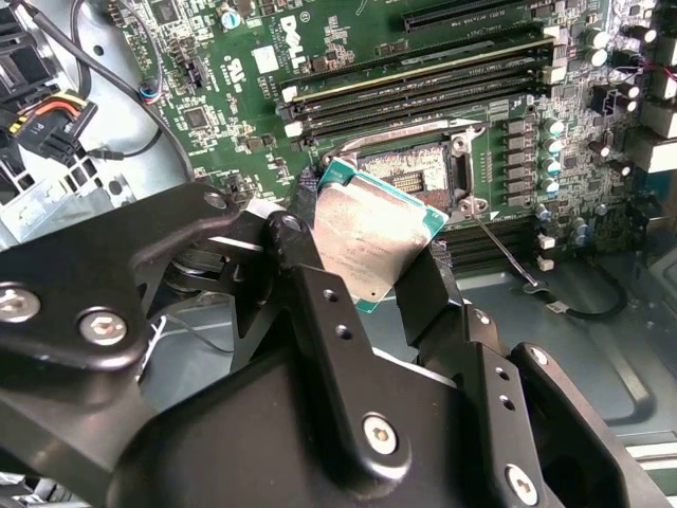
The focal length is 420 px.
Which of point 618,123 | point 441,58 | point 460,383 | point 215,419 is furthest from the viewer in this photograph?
point 618,123

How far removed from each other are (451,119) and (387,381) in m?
0.217

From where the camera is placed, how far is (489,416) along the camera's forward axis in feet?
0.254

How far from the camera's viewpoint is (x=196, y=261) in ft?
0.350

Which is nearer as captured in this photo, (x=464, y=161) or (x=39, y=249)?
(x=39, y=249)

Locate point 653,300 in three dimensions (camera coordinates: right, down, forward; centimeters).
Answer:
(19.6, 3.0, 25.7)

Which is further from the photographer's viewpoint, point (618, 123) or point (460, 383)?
point (618, 123)

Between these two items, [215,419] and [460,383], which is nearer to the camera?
[215,419]

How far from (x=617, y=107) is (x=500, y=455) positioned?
25.5 cm

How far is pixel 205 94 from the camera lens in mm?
250

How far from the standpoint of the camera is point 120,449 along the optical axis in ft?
0.189

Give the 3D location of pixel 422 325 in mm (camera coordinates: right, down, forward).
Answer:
(27, 23, 131)

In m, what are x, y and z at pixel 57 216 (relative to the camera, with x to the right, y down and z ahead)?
(-0.150, -0.019, 0.222)

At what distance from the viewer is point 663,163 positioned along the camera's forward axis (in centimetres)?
23.8

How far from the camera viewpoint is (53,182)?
0.245m

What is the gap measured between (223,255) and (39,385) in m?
0.056

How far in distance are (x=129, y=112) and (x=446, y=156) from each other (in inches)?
8.05

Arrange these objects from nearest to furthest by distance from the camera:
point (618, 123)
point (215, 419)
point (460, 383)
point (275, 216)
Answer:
point (215, 419)
point (460, 383)
point (275, 216)
point (618, 123)

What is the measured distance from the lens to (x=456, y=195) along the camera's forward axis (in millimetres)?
283

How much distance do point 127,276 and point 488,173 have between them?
250mm

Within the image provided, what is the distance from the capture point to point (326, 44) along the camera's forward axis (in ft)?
0.765

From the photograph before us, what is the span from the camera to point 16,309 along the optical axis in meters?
0.058

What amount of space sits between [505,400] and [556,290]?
246mm
